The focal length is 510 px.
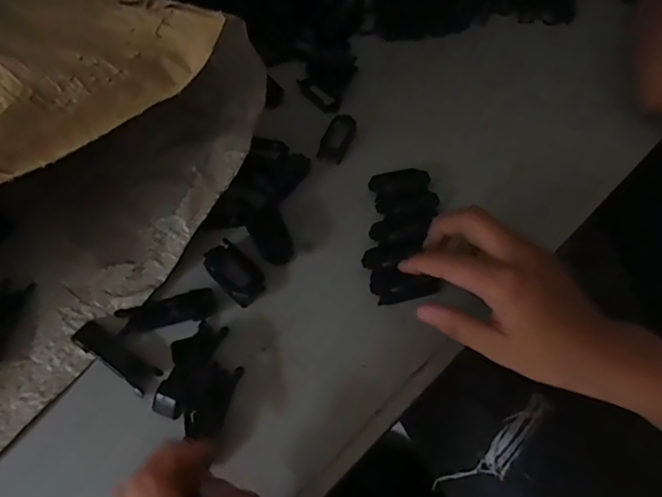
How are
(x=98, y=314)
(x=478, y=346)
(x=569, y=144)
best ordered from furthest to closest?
(x=569, y=144)
(x=98, y=314)
(x=478, y=346)

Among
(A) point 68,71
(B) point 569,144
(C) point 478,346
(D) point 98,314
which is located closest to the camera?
(A) point 68,71

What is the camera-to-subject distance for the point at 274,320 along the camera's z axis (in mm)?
366

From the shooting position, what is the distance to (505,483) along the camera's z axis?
0.416 meters

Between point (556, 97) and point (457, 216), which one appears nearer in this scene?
point (457, 216)

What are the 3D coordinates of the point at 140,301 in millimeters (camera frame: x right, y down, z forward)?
(-136, 38, 366)

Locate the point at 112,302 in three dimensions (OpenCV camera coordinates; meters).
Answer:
(-0.156, 0.038, 0.365)

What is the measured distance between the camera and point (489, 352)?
0.314 metres

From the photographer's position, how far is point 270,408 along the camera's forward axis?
1.088 feet

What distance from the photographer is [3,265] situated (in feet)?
1.240

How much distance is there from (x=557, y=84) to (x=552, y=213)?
0.134m

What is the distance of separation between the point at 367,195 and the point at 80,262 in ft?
0.738

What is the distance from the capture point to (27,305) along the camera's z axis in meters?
0.362

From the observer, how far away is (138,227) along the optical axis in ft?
1.275

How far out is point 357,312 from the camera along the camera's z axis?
0.365 metres

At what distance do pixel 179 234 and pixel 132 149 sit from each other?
0.083 metres

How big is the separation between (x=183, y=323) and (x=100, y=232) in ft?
0.331

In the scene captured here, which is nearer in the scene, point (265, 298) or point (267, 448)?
point (267, 448)

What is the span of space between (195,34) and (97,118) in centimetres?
7.0

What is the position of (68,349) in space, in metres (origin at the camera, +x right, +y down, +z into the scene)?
(-0.179, 0.069, 0.349)

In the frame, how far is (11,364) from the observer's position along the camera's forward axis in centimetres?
34.5

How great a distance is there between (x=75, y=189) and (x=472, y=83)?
1.237 ft

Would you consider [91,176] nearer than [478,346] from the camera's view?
No
